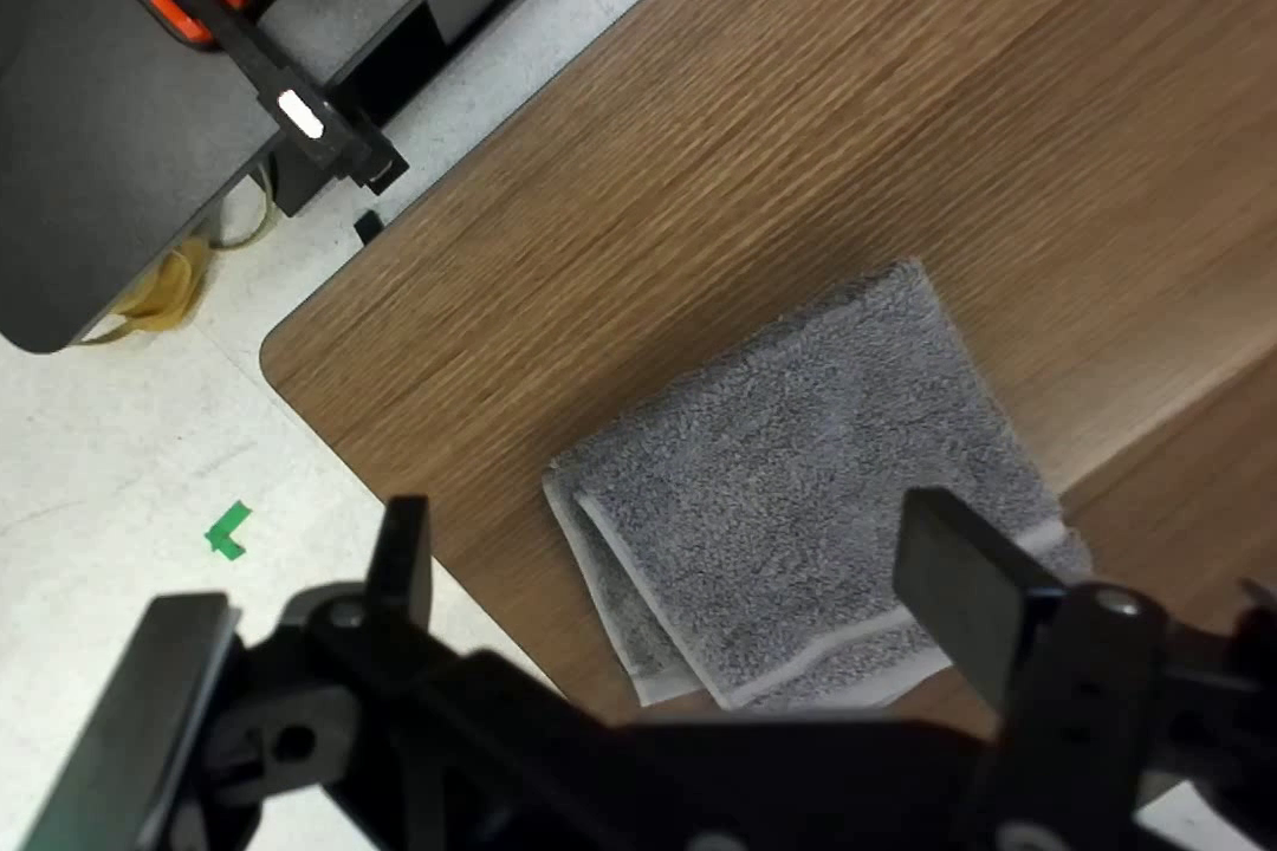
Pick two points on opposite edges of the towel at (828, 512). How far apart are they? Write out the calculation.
Actual size ≈ 19.8 cm
Edges: (610, 639), (1001, 412)
Size in pixels = √((1001 - 610)² + (639 - 412)²) = 452 px
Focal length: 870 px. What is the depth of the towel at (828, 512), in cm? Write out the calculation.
Distance from the camera = focal length × actual size / size in pixels = 870 × 19.8 / 452 = 38.1 cm
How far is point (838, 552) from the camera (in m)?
0.390
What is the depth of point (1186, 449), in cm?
38.4
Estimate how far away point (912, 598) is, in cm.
15.7
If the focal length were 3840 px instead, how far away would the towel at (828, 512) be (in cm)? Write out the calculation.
Distance from the camera = focal length × actual size / size in pixels = 3840 × 19.8 / 452 = 168.2 cm
